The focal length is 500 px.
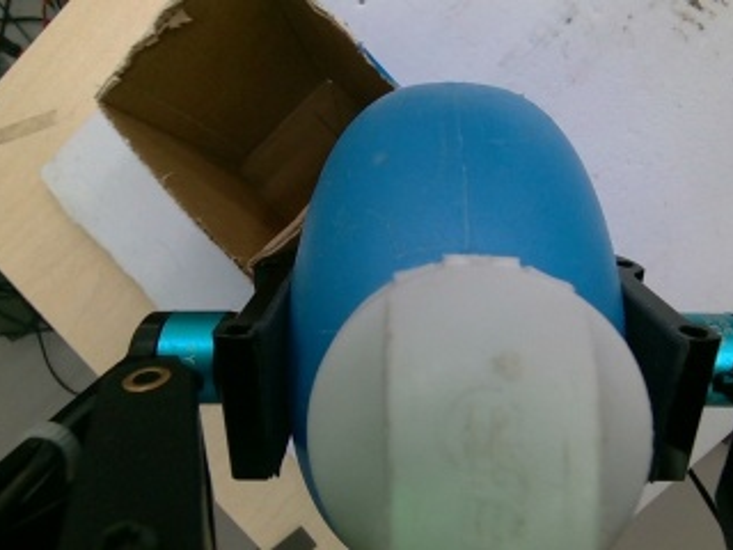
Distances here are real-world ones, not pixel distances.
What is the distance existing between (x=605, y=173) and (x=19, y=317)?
48.68 inches

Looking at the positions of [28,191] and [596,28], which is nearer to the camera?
[596,28]

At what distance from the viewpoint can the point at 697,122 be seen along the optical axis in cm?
32.8

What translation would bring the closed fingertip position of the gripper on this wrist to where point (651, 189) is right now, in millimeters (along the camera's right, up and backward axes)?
(182, 67, -222)

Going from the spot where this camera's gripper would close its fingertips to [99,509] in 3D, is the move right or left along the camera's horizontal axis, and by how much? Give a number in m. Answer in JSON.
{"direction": "left", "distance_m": 0.045}

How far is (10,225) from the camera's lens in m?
0.420

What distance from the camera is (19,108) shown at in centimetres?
41.5

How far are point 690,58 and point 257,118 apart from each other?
299mm

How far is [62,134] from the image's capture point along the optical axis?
0.410m

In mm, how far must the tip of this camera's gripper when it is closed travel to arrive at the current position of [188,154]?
210

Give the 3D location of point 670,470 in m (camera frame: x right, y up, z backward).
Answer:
(0.052, -0.033, -0.081)

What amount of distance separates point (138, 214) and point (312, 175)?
141 mm

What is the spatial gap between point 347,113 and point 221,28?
0.433 feet

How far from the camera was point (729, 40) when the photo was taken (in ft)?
1.060

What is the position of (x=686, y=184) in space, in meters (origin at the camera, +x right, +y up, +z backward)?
(0.223, 0.063, -0.330)

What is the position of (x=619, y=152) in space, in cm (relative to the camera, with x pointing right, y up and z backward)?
(17.8, 8.6, -33.6)

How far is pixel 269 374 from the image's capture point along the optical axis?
3.30 inches

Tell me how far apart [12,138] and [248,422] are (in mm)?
448

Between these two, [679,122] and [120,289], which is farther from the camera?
[120,289]

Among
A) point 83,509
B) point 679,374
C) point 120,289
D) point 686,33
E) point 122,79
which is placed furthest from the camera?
point 120,289

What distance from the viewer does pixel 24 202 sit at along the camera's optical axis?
16.45 inches

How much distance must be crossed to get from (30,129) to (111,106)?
0.832 feet

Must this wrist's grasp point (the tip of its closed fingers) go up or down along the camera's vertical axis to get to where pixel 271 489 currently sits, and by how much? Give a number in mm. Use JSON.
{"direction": "down", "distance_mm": 158}

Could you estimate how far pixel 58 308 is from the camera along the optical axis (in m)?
0.418

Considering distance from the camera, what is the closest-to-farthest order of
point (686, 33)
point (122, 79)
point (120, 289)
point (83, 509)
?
point (83, 509) → point (122, 79) → point (686, 33) → point (120, 289)

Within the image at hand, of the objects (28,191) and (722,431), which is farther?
(28,191)

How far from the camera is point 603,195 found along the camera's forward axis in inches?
13.36
